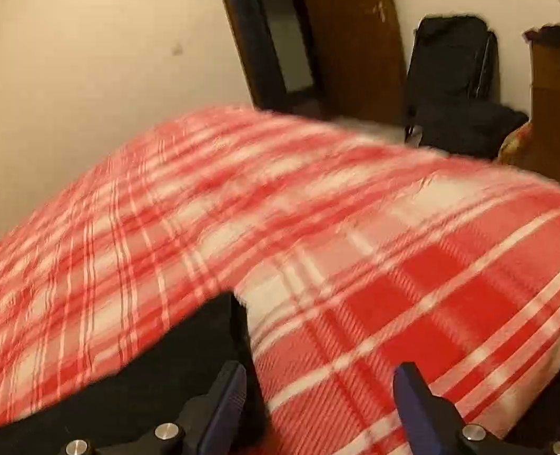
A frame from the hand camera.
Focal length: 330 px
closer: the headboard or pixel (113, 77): not in view
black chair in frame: yes
